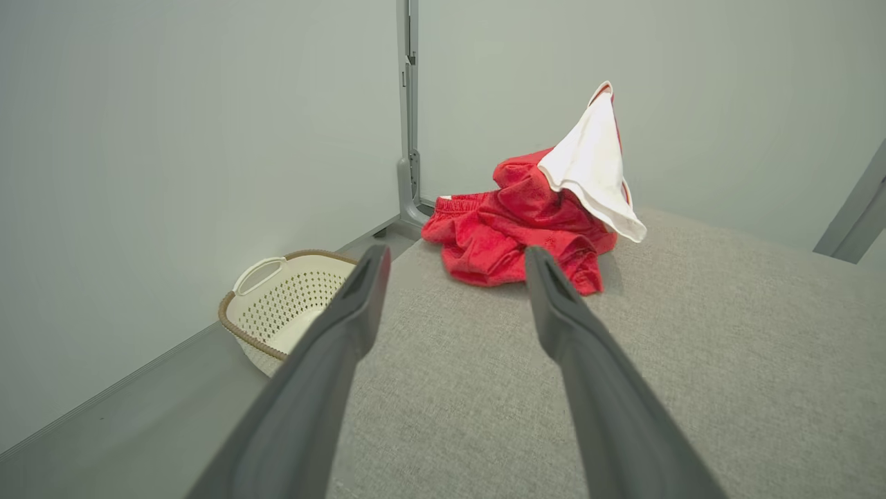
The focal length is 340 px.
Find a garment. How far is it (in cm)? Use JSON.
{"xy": [579, 167], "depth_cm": 28.6}
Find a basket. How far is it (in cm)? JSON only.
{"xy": [268, 310], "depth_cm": 67.7}
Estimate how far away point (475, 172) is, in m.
0.95
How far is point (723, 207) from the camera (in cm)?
66.7
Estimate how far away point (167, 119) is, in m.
0.46
